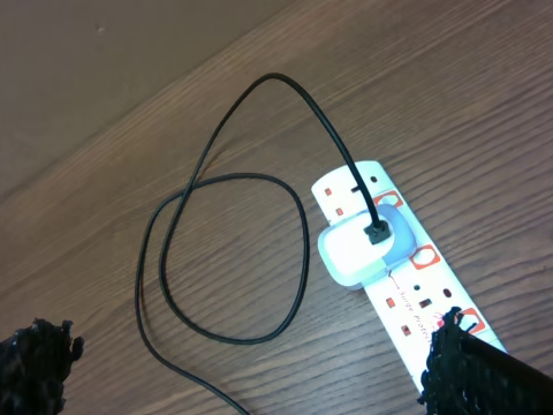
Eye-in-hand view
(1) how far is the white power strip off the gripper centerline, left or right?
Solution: 12.2 cm to the right
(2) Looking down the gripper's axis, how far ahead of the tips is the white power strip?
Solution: about 16.3 cm
